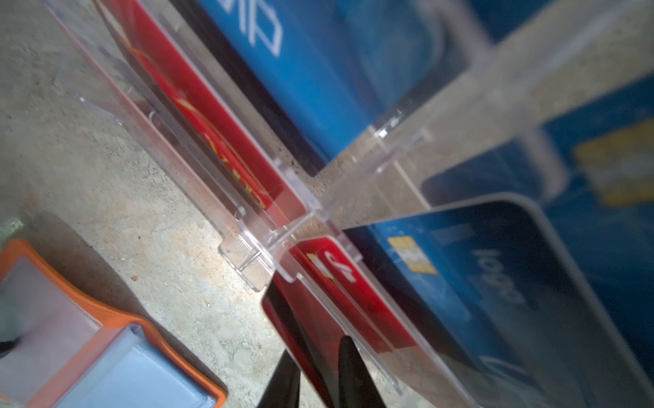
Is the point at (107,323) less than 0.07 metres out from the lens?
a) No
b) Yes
a

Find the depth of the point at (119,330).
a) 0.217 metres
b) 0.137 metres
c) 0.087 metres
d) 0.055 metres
b

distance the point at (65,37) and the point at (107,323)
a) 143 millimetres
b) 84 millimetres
a

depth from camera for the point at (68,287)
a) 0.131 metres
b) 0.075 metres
a

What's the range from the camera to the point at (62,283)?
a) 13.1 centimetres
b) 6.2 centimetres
a

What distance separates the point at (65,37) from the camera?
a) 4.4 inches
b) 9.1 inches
a

